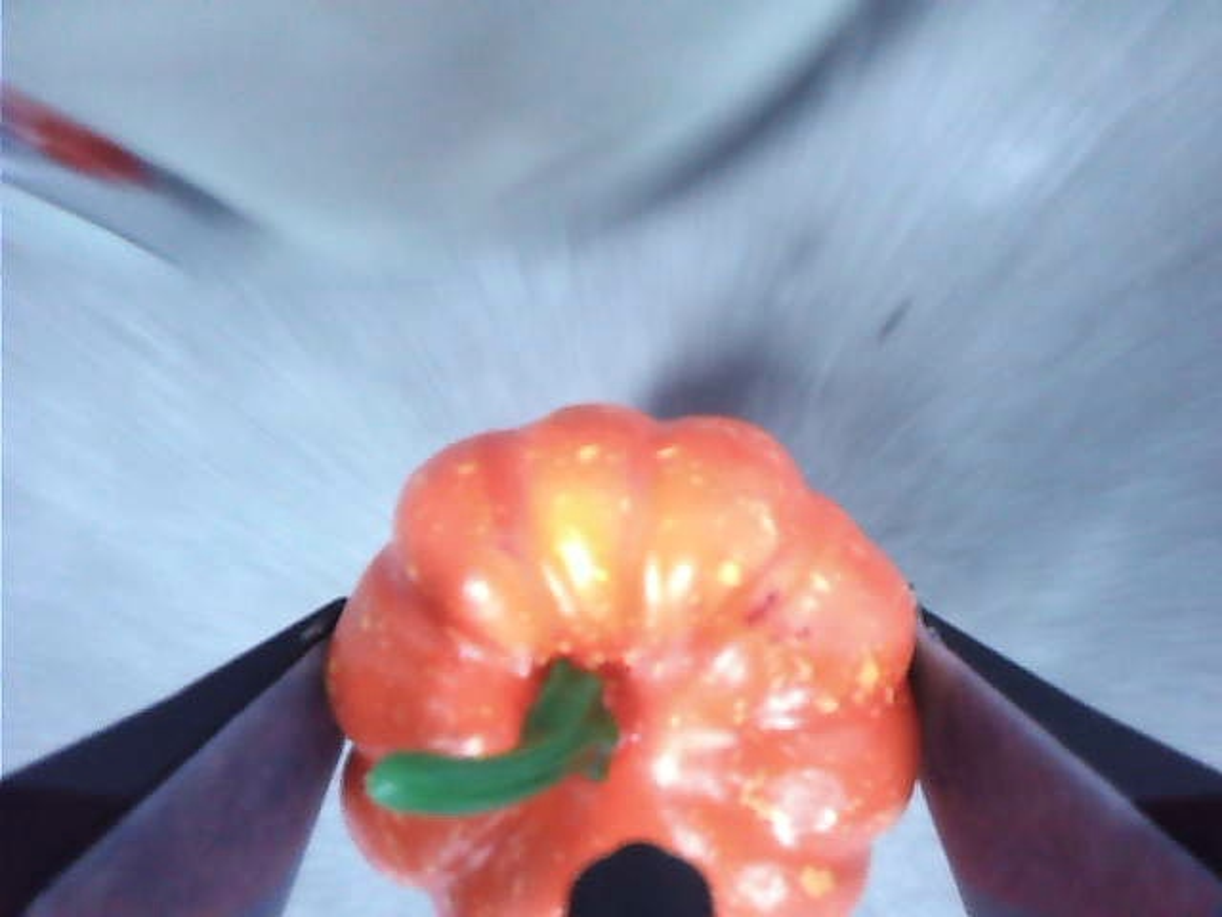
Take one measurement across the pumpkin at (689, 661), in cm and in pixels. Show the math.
Physical size: about 7.2 cm
Edges: (329, 661), (909, 661)
Apparent size = 909 - 329 = 580 px
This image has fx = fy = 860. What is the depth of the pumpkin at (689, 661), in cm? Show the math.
Depth = focal length * physical size / apparent size = 860 * 7.2 / 580 = 10.7 cm
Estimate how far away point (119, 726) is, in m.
0.089
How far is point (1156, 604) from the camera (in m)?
0.190
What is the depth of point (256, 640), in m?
0.204
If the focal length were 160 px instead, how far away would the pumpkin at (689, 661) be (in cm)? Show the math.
Depth = focal length * physical size / apparent size = 160 * 7.2 / 580 = 2.0 cm
